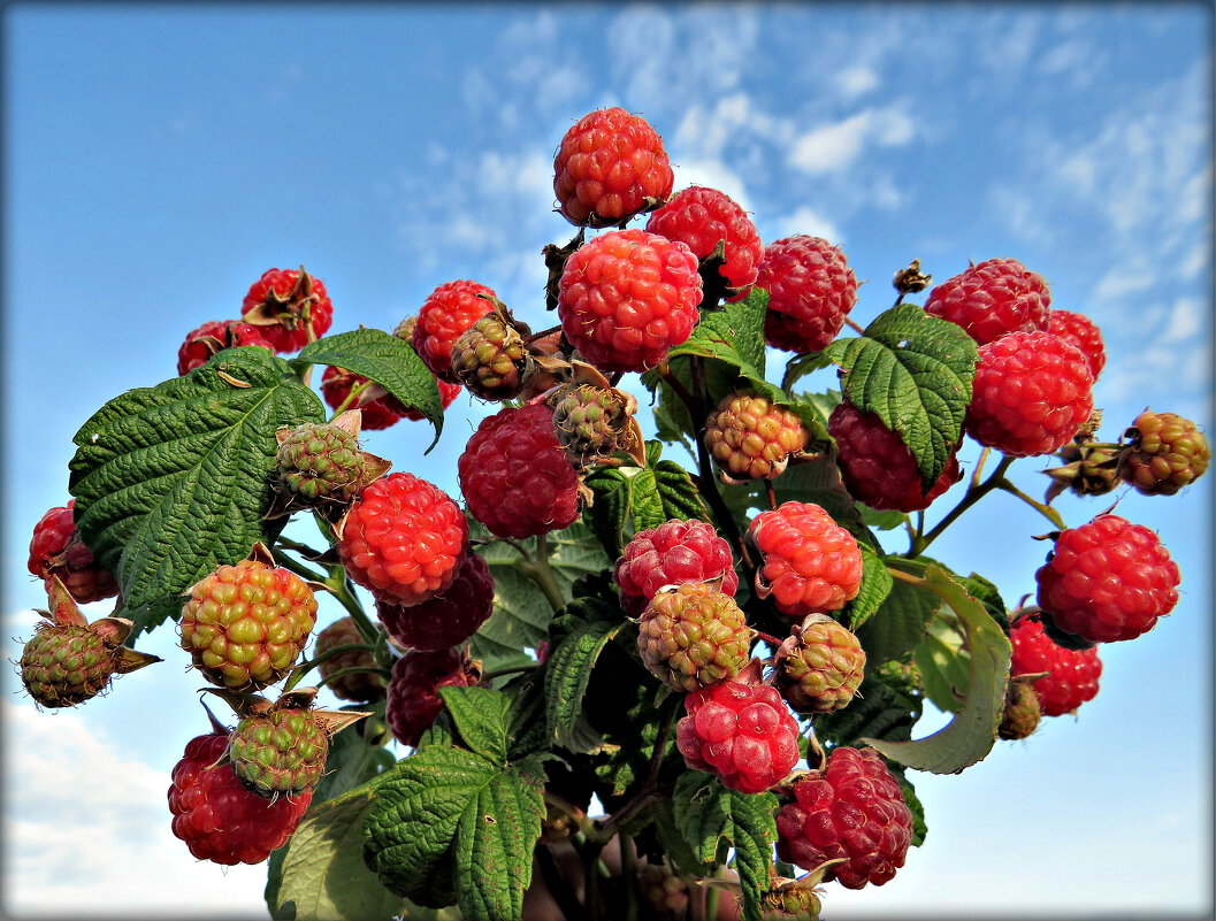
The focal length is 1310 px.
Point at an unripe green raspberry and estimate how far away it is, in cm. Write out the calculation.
Pixel: (694, 637)
Edge pixels: (640, 626), (749, 647)
Size in pixels = √((749 - 640)² + (647 - 626)²) = 111 px
Physical size ≈ 1.4 cm
Distance from the camera = focal length · physical size / size in pixels = 1310 · 1.4 / 111 = 16.5 cm
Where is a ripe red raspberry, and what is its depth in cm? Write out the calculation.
Pixel: (628, 299)
Edge pixels: (570, 340), (691, 254)
Size in pixels = √((691 - 570)² + (340 - 254)²) = 148 px
Physical size ≈ 2.1 cm
Distance from the camera = focal length · physical size / size in pixels = 1310 · 2.1 / 148 = 18.6 cm
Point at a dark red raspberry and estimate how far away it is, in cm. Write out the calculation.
Pixel: (1108, 580)
Edge pixels: (1039, 590), (1178, 572)
Size in pixels = √((1178 - 1039)² + (590 - 572)²) = 140 px
Physical size ≈ 2.2 cm
Distance from the camera = focal length · physical size / size in pixels = 1310 · 2.2 / 140 = 20.6 cm
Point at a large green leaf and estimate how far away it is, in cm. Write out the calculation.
Pixel: (185, 475)
Edge pixels: (114, 573), (270, 354)
Size in pixels = √((270 - 114)² + (573 - 354)²) = 269 px
Physical size ≈ 4.0 cm
Distance from the camera = focal length · physical size / size in pixels = 1310 · 4.0 / 269 = 19.5 cm
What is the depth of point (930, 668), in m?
0.25
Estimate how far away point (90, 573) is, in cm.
20.1
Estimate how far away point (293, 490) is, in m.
0.18
